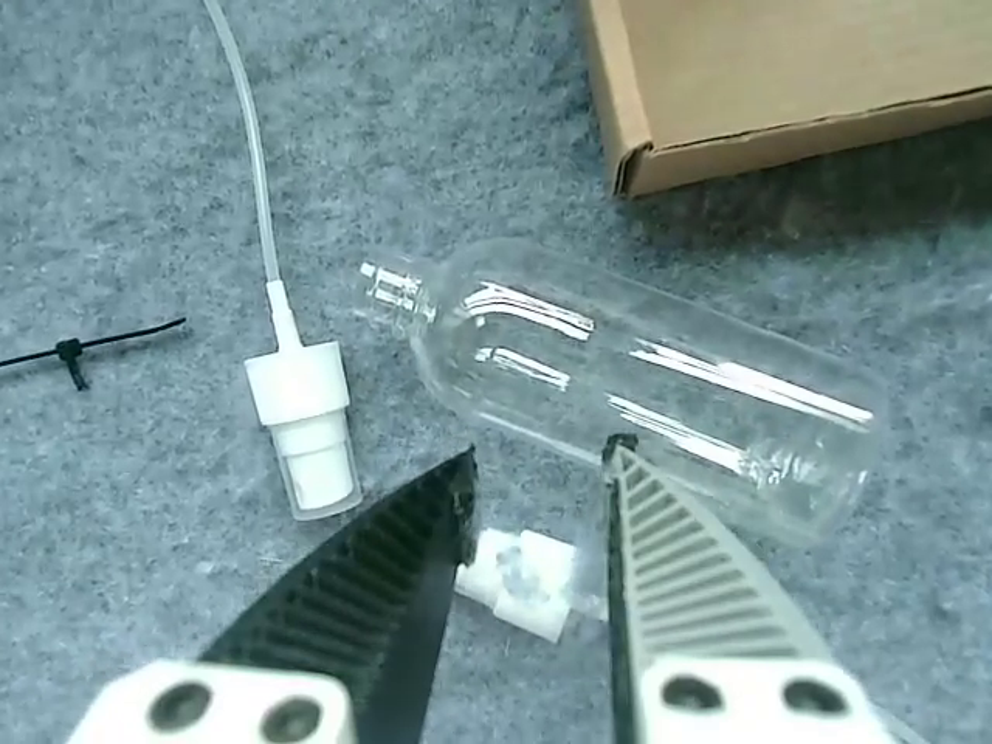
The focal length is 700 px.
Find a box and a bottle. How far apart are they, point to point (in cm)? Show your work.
Box: pixel (710, 89), depth ≈ 16.4 cm
Bottle: pixel (546, 347), depth ≈ 17.4 cm
Gap across the image ≈ 7.1 cm
Depth gap = 17.4 - 16.4 = 1.0 cm
Distance = √(gap across the image² + depth gap²) = √(7.1² + 1.0²) = 7.2 cm
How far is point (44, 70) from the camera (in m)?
0.186
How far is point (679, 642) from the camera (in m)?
0.085
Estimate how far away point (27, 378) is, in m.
0.192
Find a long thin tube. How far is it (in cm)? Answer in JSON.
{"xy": [256, 148], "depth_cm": 17.0}
